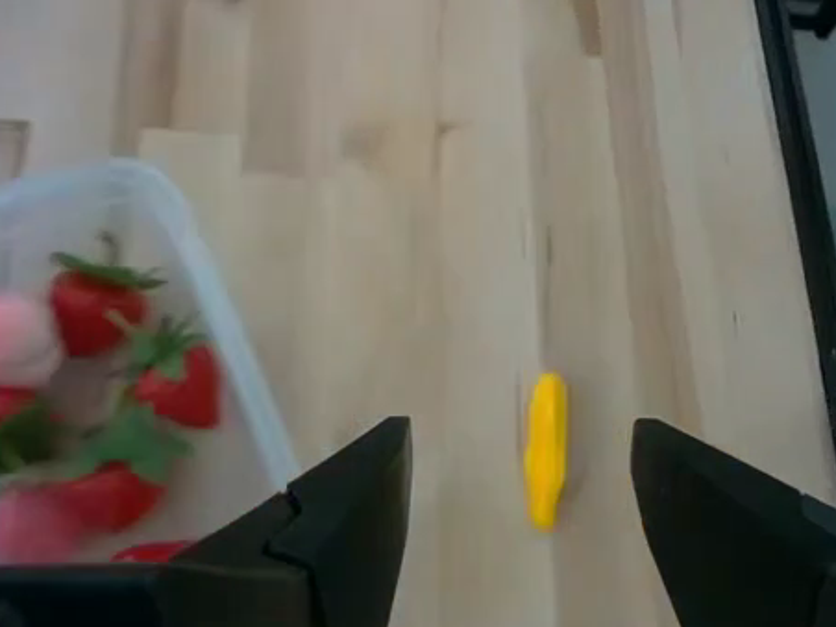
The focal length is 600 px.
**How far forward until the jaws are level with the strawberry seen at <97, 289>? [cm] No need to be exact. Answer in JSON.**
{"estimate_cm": 12}

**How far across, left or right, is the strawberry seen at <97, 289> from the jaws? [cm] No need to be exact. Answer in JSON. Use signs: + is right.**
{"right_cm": -15}

